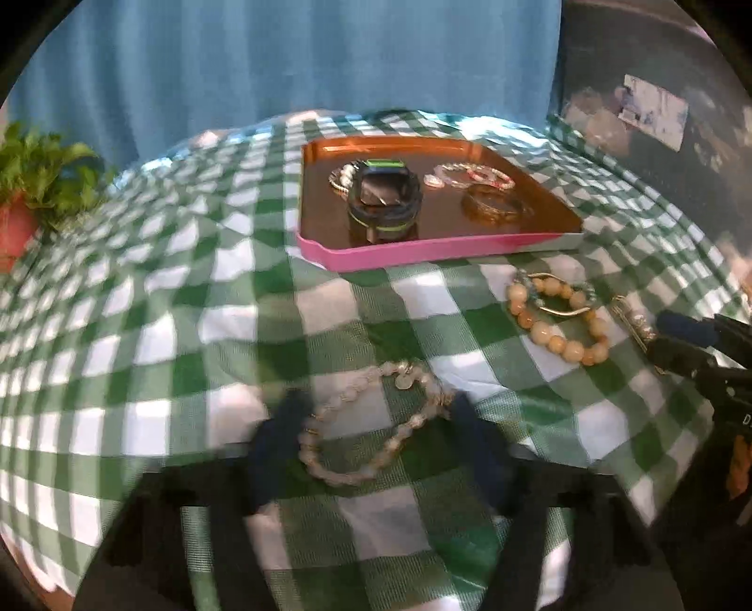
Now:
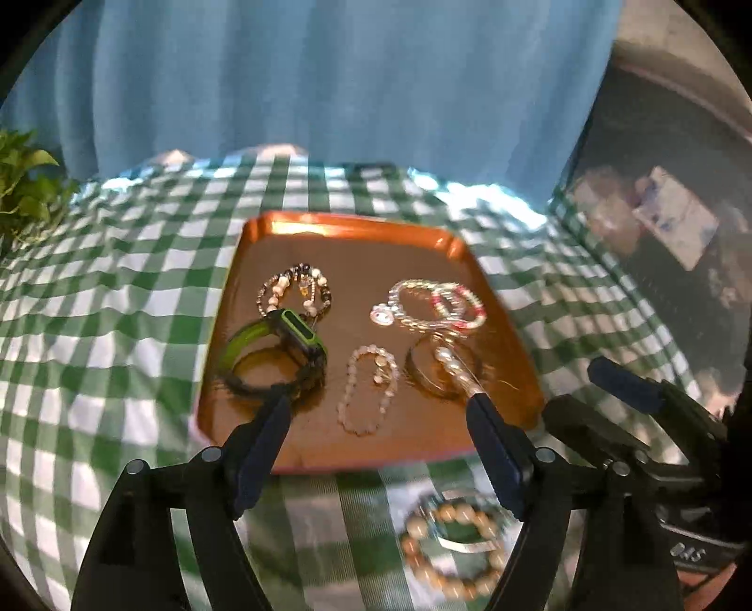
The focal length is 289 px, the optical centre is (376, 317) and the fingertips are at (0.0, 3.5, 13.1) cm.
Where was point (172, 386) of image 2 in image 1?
[266, 233]
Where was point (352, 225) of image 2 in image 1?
[389, 142]
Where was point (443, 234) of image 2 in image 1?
[464, 142]
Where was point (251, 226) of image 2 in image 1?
[307, 151]
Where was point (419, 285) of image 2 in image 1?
[455, 166]
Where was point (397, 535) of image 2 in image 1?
[501, 302]
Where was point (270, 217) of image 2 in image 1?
[321, 143]
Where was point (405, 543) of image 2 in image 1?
[512, 307]
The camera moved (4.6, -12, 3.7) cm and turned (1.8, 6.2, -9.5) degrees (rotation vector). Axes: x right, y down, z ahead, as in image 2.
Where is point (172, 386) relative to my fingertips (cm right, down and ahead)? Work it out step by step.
In image 1: (266, 233)
Lens distortion: too large to triangulate
Estimated depth ~ 15.9 cm
Right of the camera ~ -14.1 cm
Down from the camera ~ 4.7 cm
Offset = (right, down, depth) - fingertips = (-14.1, 4.7, 15.9) - (0.0, 3.5, 13.1) = (-14.1, 1.2, 2.8) cm
Between the fingers? no
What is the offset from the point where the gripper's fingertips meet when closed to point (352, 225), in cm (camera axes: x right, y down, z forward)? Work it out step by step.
In image 1: (389, 142)
Lens distortion: too large to triangulate
Estimated depth ~ 31.2 cm
Right of the camera ~ -2.7 cm
Down from the camera ~ -10.3 cm
Offset = (right, down, depth) - fingertips = (-2.7, -10.3, 31.2) - (0.0, 3.5, 13.1) = (-2.7, -13.8, 18.1) cm
Between the fingers? no
